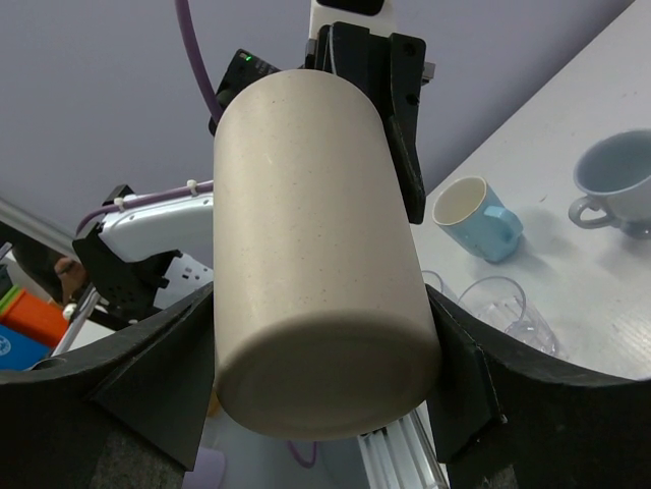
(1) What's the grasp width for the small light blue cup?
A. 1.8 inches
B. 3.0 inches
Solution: B
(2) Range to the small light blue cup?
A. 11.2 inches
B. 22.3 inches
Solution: B
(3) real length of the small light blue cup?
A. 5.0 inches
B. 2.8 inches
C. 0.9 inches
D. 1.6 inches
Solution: A
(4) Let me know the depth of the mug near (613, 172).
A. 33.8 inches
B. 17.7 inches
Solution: B
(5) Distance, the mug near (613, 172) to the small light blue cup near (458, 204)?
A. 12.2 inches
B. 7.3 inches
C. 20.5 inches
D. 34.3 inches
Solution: B
